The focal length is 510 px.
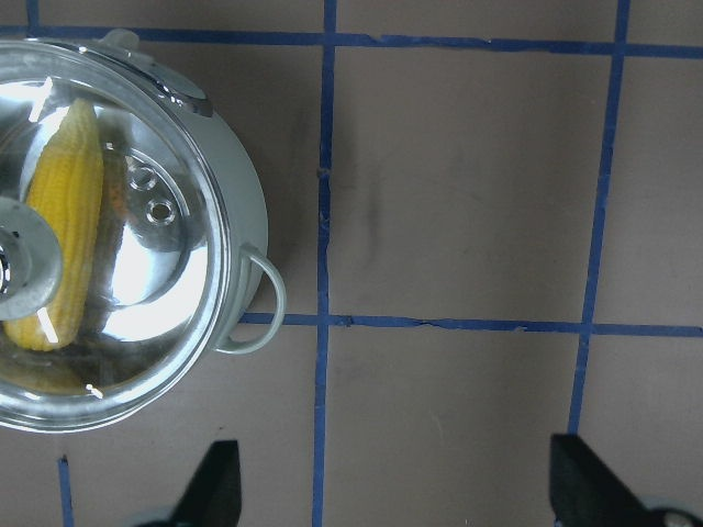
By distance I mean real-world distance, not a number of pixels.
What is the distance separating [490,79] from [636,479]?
1.299ft

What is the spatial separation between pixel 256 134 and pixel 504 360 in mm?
295

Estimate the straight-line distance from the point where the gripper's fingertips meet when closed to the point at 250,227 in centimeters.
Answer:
22.1

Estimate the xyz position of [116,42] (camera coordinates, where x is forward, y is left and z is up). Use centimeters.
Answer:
(32.3, 15.4, 13.9)

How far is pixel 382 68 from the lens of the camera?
1.355 feet

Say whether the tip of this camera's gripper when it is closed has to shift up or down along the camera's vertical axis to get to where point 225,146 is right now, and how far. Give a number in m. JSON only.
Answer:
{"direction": "up", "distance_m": 0.137}

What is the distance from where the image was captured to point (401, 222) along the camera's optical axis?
0.437 m

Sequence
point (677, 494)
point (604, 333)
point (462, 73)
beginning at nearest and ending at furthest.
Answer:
point (462, 73)
point (604, 333)
point (677, 494)

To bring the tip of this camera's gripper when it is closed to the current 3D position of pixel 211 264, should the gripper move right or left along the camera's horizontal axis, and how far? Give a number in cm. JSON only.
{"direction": "left", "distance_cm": 10.3}

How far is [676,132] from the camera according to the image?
42.2cm

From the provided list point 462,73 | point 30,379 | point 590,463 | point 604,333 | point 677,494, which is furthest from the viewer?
point 677,494

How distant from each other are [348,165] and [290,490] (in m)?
0.312

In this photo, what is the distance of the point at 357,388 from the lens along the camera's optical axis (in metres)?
0.466

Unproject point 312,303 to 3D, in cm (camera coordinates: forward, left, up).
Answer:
(45.1, 4.1, -3.9)

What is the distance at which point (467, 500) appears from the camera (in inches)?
19.17

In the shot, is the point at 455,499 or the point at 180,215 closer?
the point at 180,215

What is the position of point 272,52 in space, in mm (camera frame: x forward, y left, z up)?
(411, 69, 169)

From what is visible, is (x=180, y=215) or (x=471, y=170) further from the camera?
(x=471, y=170)

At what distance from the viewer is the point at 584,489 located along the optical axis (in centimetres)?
12.3

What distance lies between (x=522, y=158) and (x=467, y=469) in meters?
0.291

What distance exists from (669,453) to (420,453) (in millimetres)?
236

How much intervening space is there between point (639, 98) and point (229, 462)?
43.2 cm

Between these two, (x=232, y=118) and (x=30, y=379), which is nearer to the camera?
(x=30, y=379)

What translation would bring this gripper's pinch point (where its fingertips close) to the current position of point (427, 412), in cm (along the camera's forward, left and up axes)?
(31.0, -5.4, -8.1)

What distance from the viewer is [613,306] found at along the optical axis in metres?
0.450

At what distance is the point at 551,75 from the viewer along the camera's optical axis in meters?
0.413

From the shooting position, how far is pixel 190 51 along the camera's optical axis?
41.1 cm
